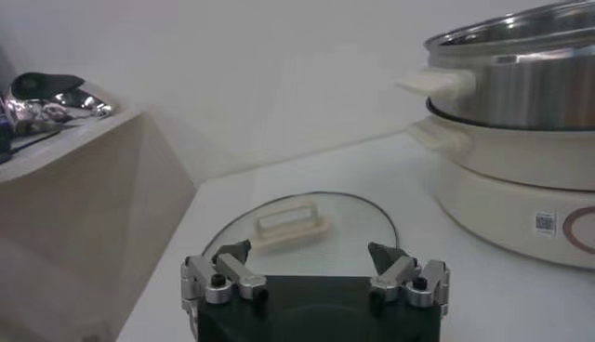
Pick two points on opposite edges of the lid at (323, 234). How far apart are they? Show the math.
Physical size ≈ 27.2 cm
Endpoints: (218, 234), (395, 234)
Size in pixels = 395 - 218 = 177 px
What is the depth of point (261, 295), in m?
0.145
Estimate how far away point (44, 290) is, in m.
0.830
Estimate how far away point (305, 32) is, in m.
0.608
